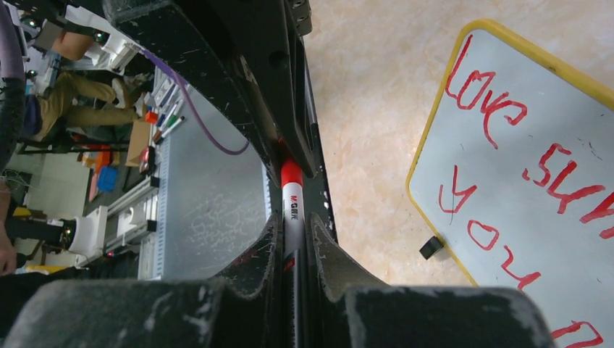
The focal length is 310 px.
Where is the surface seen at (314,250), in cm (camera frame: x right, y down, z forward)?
(0.2, 2.3, 9.9)

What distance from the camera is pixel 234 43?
119mm

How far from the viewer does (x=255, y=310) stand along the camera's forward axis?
0.043 meters

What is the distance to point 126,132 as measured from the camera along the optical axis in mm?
3012

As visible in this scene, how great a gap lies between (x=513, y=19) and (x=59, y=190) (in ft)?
14.437

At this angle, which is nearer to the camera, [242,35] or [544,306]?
[242,35]

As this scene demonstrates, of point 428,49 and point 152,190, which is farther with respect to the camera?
point 152,190

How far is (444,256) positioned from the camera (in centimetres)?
35.3

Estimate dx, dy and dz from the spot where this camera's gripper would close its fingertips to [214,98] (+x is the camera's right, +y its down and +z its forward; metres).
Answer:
(-0.035, -0.054, -0.017)

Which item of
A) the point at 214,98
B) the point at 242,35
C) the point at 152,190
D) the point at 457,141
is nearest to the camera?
the point at 242,35

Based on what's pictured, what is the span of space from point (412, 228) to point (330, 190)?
140 mm

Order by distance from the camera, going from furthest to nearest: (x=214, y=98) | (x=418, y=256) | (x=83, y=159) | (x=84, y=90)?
(x=83, y=159) → (x=84, y=90) → (x=418, y=256) → (x=214, y=98)

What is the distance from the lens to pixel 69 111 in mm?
2570

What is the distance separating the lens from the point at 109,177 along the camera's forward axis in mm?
3140

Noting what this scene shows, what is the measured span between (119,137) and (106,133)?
5.96 inches

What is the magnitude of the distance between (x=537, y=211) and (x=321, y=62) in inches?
17.23

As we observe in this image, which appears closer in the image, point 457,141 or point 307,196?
point 457,141

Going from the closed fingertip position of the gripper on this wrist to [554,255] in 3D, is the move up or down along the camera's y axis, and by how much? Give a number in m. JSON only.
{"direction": "down", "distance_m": 0.034}

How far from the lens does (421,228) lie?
1.242 feet

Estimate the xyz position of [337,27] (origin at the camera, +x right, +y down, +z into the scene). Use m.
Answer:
(0.054, -0.266, 0.557)

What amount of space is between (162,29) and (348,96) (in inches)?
16.85

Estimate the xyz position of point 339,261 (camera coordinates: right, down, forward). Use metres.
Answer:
(0.009, 0.024, 0.089)

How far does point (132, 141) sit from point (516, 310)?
8.947 ft

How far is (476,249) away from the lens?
11.31 inches

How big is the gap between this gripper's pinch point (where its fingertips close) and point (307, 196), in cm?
35.4

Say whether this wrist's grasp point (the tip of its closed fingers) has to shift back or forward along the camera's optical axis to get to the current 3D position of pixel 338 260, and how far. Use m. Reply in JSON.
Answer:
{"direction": "back", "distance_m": 0.059}

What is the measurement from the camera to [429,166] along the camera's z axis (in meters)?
0.315
